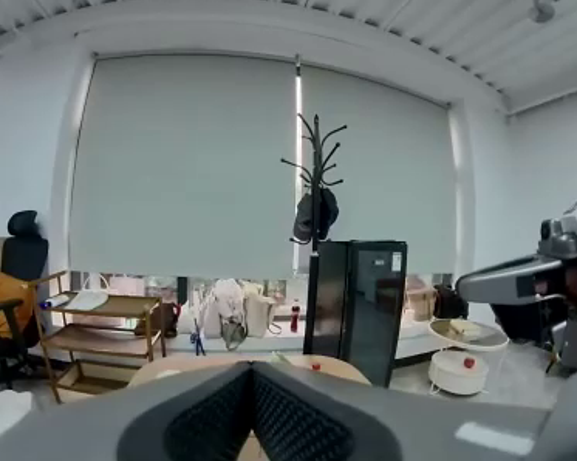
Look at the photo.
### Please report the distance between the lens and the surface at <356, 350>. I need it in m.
Maybe 1.20 metres.

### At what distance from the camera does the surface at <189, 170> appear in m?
The depth is 1.59 metres.

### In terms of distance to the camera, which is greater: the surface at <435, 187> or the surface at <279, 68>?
It's the surface at <435, 187>.

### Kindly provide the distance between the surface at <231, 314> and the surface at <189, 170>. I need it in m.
The distance is about 1.07 metres.

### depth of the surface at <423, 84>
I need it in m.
I'd say 2.11 metres.

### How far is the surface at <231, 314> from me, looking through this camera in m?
Depth: 1.42 metres.

